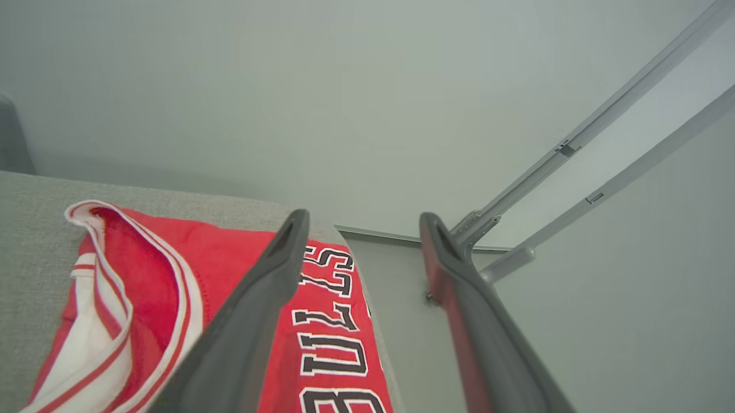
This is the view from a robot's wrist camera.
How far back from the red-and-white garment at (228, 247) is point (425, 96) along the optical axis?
29.4 cm

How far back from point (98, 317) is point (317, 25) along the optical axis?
23.3 cm

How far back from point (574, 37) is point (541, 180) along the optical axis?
26.2 cm

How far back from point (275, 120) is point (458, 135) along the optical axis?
11.2 cm

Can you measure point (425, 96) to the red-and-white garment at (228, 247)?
42.4 cm

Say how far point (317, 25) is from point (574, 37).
43.4 cm

